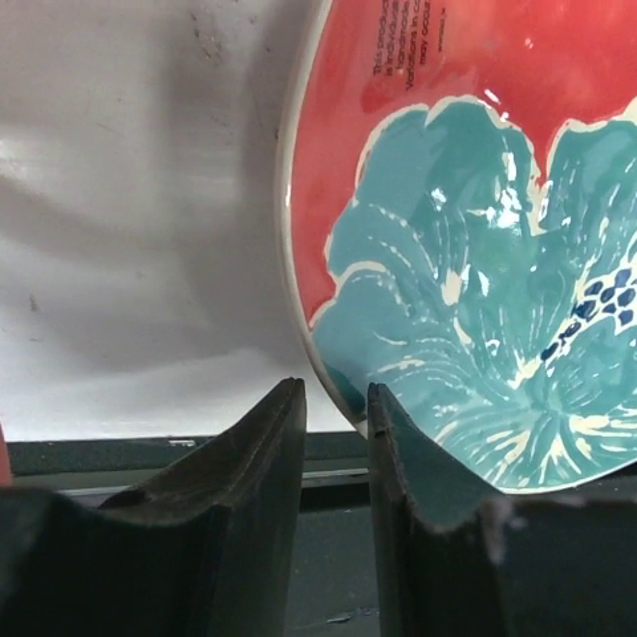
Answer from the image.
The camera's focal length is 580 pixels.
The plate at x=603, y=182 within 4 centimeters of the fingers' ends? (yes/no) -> no
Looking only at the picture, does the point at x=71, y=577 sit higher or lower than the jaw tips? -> lower
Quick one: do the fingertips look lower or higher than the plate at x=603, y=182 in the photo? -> lower
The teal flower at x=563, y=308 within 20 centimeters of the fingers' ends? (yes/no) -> yes
